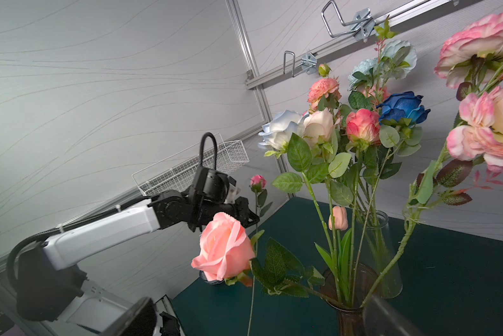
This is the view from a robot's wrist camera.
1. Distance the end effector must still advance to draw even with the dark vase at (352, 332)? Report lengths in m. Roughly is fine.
roughly 0.17 m
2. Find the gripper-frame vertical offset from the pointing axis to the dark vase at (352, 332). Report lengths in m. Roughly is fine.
0.28 m down
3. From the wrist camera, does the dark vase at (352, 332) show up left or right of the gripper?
right
